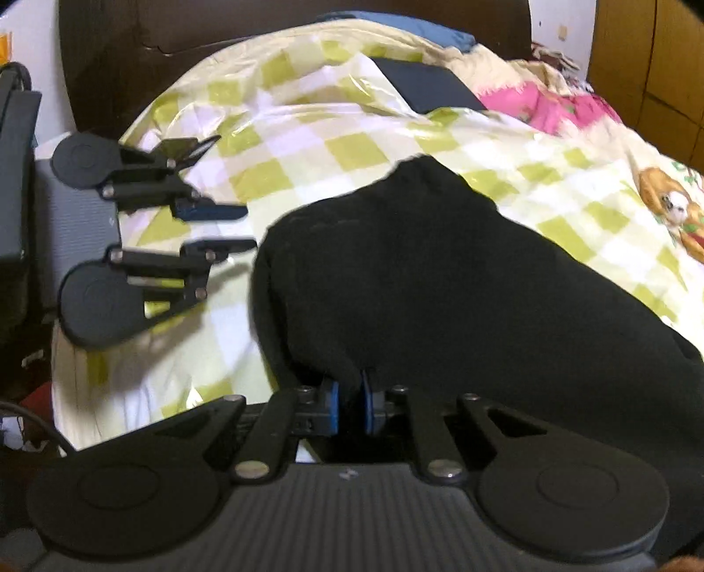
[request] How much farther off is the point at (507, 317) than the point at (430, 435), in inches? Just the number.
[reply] 3.9
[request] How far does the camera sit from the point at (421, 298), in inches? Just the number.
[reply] 7.0
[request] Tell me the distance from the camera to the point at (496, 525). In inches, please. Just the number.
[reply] 1.5
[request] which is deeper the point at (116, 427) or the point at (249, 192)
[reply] point at (249, 192)
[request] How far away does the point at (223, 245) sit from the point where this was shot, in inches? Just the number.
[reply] 7.9
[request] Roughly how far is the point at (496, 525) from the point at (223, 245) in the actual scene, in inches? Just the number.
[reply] 8.1
